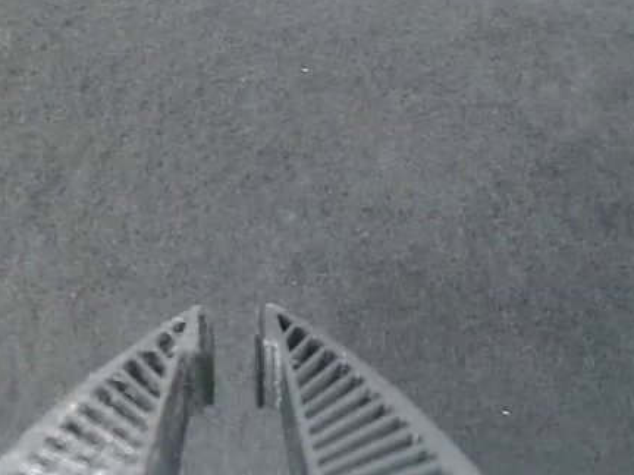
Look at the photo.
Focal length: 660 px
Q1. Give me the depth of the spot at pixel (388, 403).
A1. 111 millimetres from the camera.

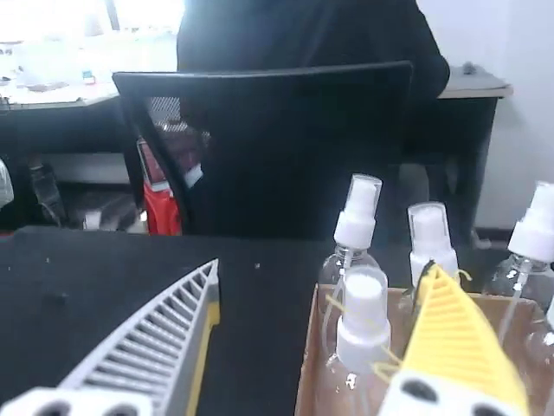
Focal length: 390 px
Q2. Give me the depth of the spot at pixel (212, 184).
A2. 686 millimetres from the camera.

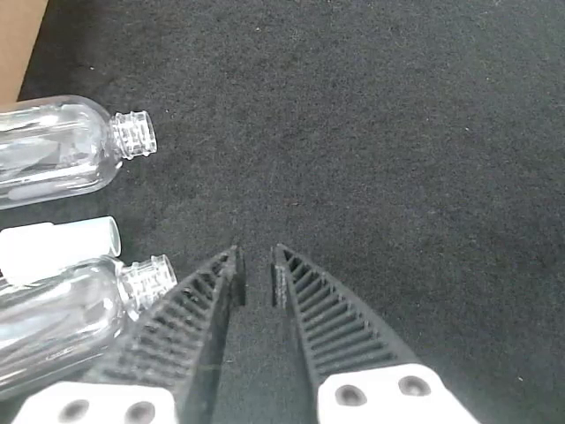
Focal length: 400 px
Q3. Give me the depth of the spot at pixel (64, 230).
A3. 171 millimetres from the camera.

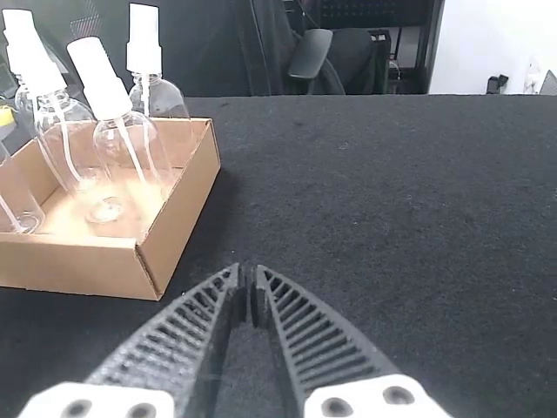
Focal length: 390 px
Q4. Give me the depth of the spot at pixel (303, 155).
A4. 345 millimetres from the camera.

